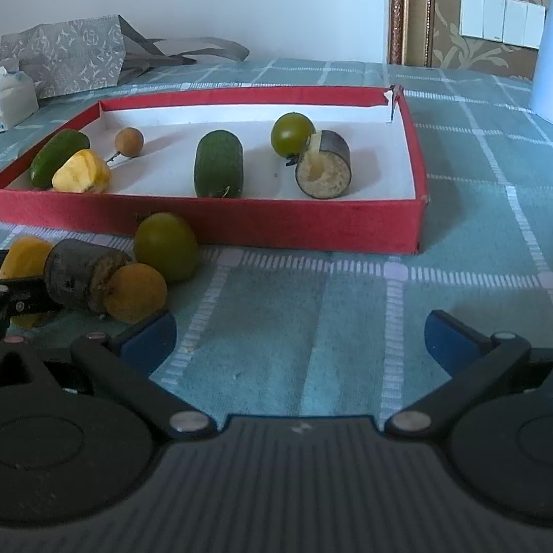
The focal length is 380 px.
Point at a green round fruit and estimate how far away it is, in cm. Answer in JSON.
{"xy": [164, 244], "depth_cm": 17.7}
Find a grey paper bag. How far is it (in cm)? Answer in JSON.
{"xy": [73, 50], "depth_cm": 49.6}
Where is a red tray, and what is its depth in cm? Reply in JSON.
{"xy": [209, 223], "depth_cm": 20.1}
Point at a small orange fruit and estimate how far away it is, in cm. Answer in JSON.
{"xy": [137, 292], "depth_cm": 15.7}
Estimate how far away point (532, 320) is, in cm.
15.8
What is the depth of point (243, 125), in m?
0.35
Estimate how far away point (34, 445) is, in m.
0.04
